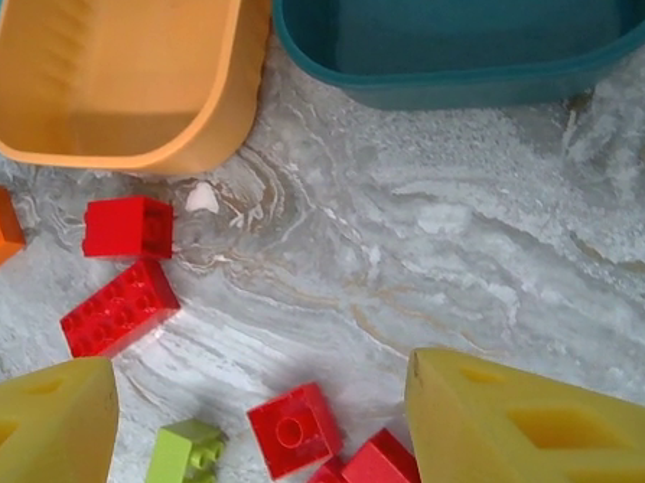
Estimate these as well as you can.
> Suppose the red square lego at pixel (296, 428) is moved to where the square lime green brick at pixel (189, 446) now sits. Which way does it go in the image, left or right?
left
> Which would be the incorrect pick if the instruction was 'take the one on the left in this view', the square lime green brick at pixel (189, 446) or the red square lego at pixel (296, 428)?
the red square lego
